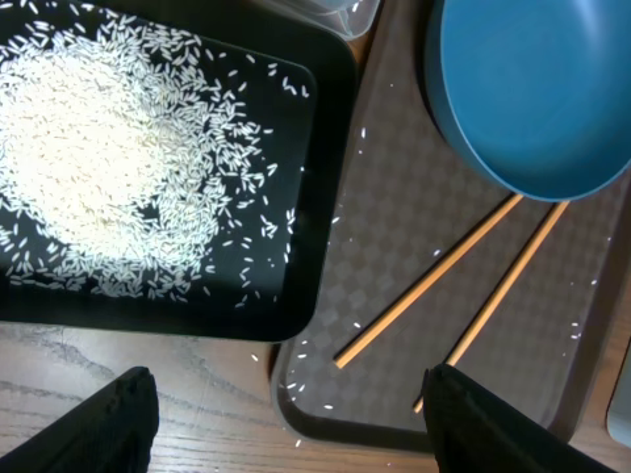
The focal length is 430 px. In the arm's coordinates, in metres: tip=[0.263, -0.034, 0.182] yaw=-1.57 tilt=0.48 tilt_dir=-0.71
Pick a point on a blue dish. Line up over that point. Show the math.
Blue dish: pixel (548, 67)
Spot straight below the gripper: (190, 262)
Gap right in the picture ≈ 0.282 m
Gap up in the picture ≈ 0.147 m
Picture right, in the arm's axes = (cos(yaw), sin(yaw)) = (cos(-1.57), sin(-1.57)) = (0.001, -1.000)
Picture up, in the arm's axes = (-sin(yaw), cos(yaw)) = (1.000, 0.001)
Move = gap right × picture right + gap up × picture up = 0.282 × (0.001, -1.000) + 0.147 × (1.000, 0.001) = (0.147, -0.282) m
New position = tip + move = (0.263, -0.034) + (0.147, -0.282) = (0.410, -0.316) m
Length of the move = √(0.147² + (-0.282)²) = 0.318 m
Lined up before the move (within 0.02 m)? 0.318 ≥ 0.02, so no
